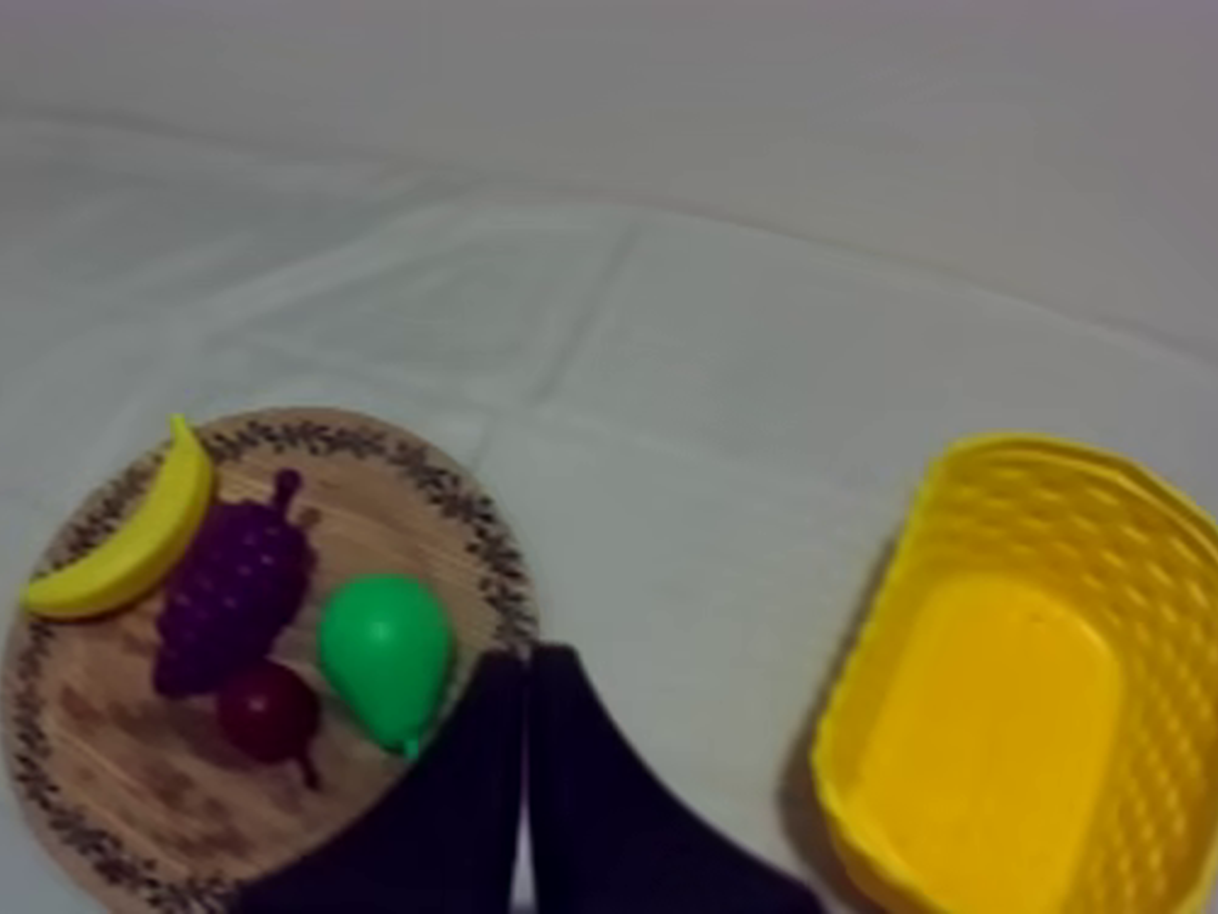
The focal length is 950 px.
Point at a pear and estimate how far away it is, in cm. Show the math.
Location: (382, 650)
Edges: (385, 574), (385, 749)
Size in the image = 749 - 574 = 175 px
Actual size ≈ 8.3 cm
Depth = focal length × actual size / size in the image = 950 × 8.3 / 175 = 45.1 cm
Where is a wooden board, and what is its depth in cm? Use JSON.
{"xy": [120, 745], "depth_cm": 44.6}
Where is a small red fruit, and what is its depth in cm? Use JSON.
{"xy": [266, 708], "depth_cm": 41.3}
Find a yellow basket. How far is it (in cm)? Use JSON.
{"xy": [1153, 548], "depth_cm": 40.0}
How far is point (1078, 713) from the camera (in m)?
0.42
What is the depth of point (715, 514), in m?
0.51
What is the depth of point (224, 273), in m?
0.64
